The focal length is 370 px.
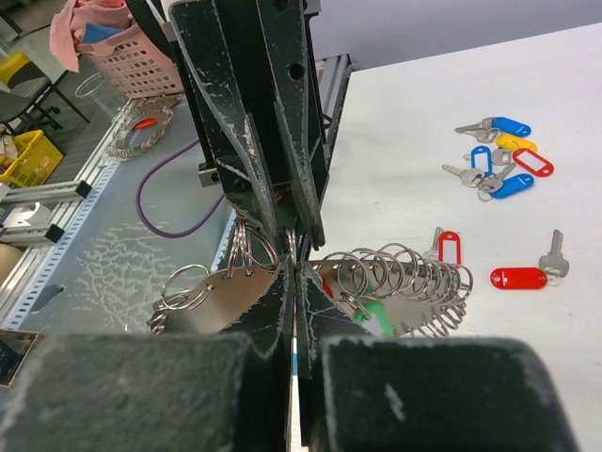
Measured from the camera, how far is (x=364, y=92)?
0.613 meters

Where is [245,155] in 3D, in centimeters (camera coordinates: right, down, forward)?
(-2.4, -3.1, 16.0)

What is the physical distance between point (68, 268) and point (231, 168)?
1.874 ft

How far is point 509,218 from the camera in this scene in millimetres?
397

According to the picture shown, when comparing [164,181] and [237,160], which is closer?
[237,160]

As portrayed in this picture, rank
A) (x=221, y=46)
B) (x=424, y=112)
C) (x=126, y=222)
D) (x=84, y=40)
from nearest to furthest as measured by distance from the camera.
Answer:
(x=221, y=46)
(x=424, y=112)
(x=126, y=222)
(x=84, y=40)

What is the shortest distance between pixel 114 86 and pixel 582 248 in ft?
3.176

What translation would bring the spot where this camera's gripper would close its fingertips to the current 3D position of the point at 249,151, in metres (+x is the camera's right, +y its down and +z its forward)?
(-0.020, -0.050, 0.010)

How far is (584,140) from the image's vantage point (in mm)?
416

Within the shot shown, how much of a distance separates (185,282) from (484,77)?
51.9 cm

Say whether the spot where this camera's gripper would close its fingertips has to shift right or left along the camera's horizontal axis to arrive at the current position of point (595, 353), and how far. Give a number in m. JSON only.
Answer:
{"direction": "right", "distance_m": 0.249}

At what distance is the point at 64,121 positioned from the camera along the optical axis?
3.128 metres

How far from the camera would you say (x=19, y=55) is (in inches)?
136.34

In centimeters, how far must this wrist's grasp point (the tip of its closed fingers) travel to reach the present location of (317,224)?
2.0

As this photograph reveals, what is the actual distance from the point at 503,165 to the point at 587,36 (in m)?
0.252

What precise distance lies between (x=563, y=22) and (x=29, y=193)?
1055mm

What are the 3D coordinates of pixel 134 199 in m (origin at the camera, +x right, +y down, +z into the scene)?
(-0.304, -0.051, 0.671)

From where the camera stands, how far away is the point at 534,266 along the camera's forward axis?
36.0 cm

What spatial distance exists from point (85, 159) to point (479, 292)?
284.4 cm

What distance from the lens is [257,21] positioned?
0.174m

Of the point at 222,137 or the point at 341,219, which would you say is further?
the point at 341,219

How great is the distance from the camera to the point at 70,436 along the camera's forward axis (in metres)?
0.030

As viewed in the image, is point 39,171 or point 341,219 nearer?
point 341,219

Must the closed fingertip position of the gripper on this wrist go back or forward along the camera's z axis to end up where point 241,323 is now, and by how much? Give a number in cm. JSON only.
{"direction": "back", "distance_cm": 6.4}

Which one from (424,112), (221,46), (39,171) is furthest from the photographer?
(39,171)

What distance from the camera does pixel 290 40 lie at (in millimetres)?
169

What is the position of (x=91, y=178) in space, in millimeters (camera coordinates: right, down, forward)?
(-445, -104, 776)
